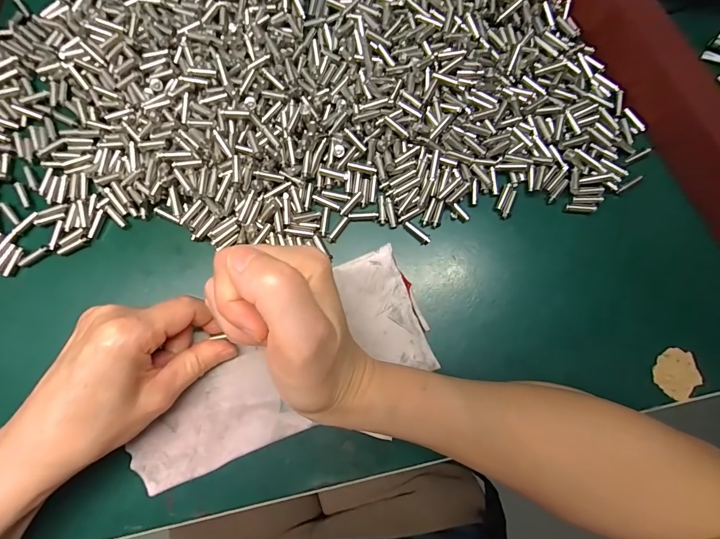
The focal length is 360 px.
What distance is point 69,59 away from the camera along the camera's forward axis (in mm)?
262

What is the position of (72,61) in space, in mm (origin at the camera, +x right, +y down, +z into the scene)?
(-218, -158, 263)

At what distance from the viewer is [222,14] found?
0.894 feet

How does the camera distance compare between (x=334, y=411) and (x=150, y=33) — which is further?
(x=150, y=33)

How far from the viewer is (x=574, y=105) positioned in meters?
0.258

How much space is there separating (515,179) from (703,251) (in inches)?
5.28

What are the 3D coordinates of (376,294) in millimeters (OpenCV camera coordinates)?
(11, 16, 245)

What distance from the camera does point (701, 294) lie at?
0.249 metres

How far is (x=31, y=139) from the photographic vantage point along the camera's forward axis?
259 mm

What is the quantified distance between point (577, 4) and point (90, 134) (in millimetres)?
377

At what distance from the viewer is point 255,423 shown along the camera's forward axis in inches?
9.07

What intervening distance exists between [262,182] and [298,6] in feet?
0.503

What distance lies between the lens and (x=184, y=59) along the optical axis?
0.259m

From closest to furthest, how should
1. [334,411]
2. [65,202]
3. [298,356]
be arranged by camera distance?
[298,356] < [334,411] < [65,202]

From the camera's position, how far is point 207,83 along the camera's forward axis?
9.92 inches

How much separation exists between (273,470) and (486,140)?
0.260m

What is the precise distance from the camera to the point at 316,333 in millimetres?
139

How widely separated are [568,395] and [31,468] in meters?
0.266

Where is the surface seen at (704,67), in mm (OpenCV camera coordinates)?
(263, -155, 275)

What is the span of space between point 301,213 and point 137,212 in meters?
0.117

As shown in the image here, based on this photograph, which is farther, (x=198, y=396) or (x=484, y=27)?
(x=484, y=27)

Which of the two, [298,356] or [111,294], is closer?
[298,356]

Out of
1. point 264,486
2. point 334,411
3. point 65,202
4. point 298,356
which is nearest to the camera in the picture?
point 298,356
